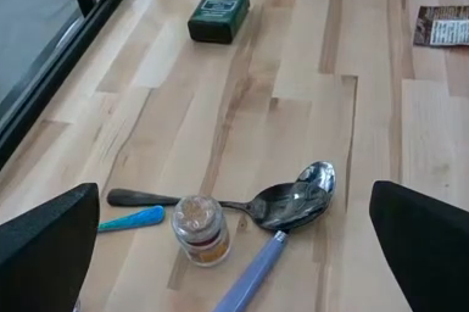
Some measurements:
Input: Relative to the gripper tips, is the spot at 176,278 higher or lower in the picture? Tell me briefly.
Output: The spot at 176,278 is lower in the picture.
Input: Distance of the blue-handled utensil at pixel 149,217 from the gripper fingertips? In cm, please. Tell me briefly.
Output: Close to 26.2 cm.
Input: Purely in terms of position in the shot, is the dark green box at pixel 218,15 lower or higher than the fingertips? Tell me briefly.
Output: The dark green box at pixel 218,15 is higher in the shot.
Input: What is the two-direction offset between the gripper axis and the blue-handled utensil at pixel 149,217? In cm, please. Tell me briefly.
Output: Move 5.7 cm left and 14.2 cm down.
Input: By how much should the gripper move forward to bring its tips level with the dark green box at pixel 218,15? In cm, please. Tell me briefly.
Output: Still 42.1 cm.
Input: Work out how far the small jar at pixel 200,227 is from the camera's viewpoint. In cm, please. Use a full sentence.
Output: The camera is 28.6 cm from the small jar at pixel 200,227.
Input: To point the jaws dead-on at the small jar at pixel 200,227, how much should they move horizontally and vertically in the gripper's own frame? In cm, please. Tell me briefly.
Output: Go 1.0 cm left and 10.9 cm down.
